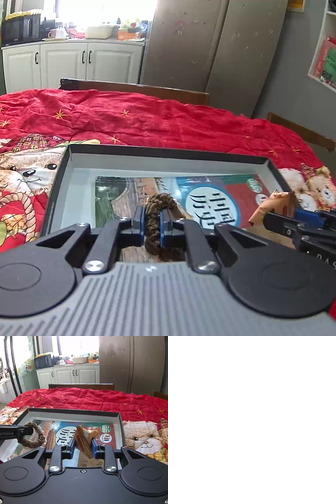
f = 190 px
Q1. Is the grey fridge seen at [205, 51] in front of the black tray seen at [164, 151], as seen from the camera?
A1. No

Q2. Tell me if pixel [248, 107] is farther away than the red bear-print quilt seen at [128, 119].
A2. Yes

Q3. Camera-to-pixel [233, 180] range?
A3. 28.9 cm

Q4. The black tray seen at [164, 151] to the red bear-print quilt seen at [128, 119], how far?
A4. 14.1 cm

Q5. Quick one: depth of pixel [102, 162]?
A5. 23.9 cm

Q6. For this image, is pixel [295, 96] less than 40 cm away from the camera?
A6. No

